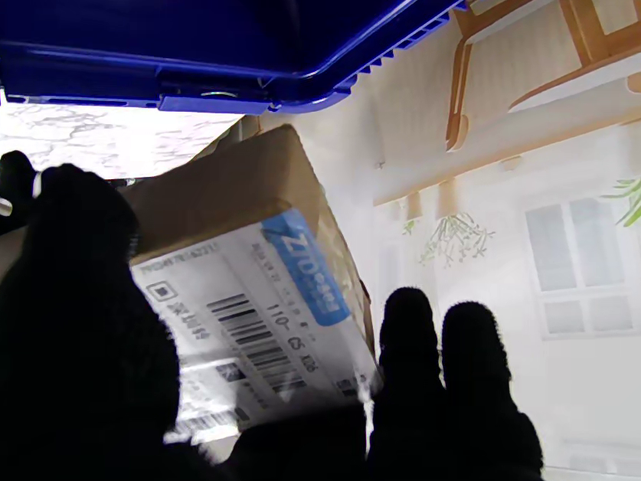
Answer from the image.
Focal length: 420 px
<question>Under 0.11 metres from the camera, the spot at pixel (361, 67)?</question>
<answer>Nope.</answer>
<question>I need the actual distance from the spot at pixel (361, 67) to the spot at pixel (243, 14), not the on-screen one. I need it in meters. A rough figure will do.</question>
<answer>Between the spot at pixel (361, 67) and the spot at pixel (243, 14), the distance is 0.08 metres.</answer>
<question>distance camera the spot at pixel (243, 14)
I need it in meters. A rough figure will do.</question>
<answer>From where the picture was taken, the spot at pixel (243, 14) is about 0.25 metres away.</answer>
<question>Which has more distance from the camera: the spot at pixel (313, 256) or the spot at pixel (436, 217)?</question>
<answer>Comparing the spot at pixel (313, 256) and the spot at pixel (436, 217), the more distant object is the spot at pixel (436, 217).</answer>
